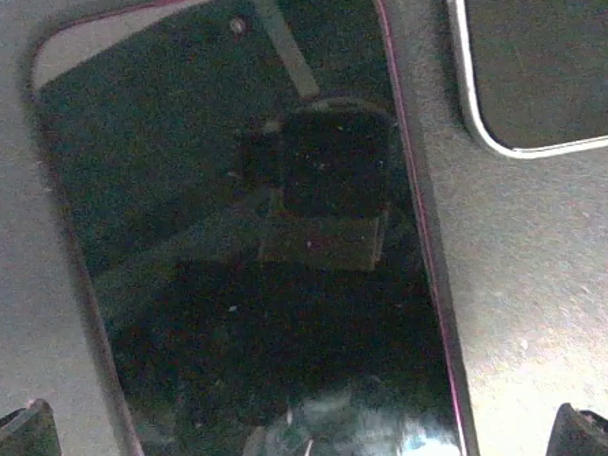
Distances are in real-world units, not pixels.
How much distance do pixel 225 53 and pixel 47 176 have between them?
0.151 feet

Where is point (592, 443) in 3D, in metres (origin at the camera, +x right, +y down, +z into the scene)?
(0.044, 0.033, 0.080)

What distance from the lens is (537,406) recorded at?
0.12 meters

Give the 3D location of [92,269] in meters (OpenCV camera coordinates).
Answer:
(-0.045, 0.009, 0.113)

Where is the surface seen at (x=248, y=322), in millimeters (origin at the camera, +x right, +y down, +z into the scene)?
(-12, 20, 112)

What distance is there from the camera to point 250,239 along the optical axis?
0.11 m

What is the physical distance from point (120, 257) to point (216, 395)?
1.40 inches

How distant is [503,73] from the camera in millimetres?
112

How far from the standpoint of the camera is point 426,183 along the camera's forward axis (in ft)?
0.37

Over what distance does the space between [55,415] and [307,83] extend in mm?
94

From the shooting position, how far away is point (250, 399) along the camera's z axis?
114mm

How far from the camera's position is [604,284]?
0.12 meters

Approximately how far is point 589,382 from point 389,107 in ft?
0.25

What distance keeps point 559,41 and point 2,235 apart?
12.5 centimetres

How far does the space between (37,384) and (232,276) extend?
0.176 ft

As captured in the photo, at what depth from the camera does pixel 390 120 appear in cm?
10.8

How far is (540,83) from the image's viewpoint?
11.2 centimetres

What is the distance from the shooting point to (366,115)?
0.11m
